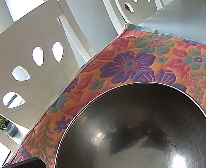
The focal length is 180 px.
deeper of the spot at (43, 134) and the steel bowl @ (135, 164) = spot at (43, 134)
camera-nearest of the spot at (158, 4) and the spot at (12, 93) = spot at (12, 93)
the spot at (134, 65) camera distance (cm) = 37
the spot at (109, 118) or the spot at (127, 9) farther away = spot at (127, 9)
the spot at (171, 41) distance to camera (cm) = 42
